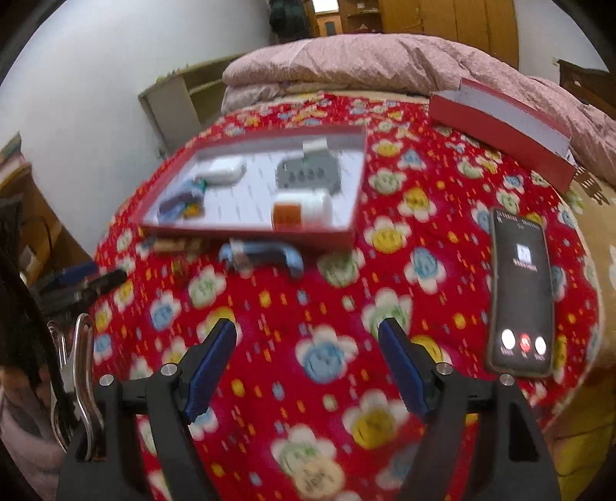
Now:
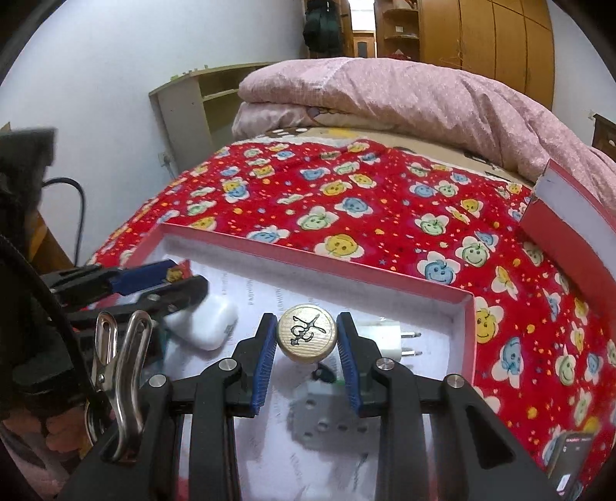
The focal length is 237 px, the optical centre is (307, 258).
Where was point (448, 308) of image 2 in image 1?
[359, 139]
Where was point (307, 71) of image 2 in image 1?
[276, 55]
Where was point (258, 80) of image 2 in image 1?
[237, 68]
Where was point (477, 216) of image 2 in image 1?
[400, 119]
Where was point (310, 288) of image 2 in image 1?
[284, 148]
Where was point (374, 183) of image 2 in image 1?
[325, 113]
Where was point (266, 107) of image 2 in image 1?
[248, 87]
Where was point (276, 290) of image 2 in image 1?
[268, 154]
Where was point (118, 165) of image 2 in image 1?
[119, 162]
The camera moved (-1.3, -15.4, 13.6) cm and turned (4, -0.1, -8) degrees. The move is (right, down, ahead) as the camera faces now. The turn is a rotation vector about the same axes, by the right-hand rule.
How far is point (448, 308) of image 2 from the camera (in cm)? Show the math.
In image 1: (359, 139)
Lens distortion: too large to triangulate
Depth ≈ 13.5 cm
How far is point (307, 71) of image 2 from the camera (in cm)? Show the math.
In image 1: (276, 55)
Lens distortion: too large to triangulate
Depth ≈ 52.3 cm
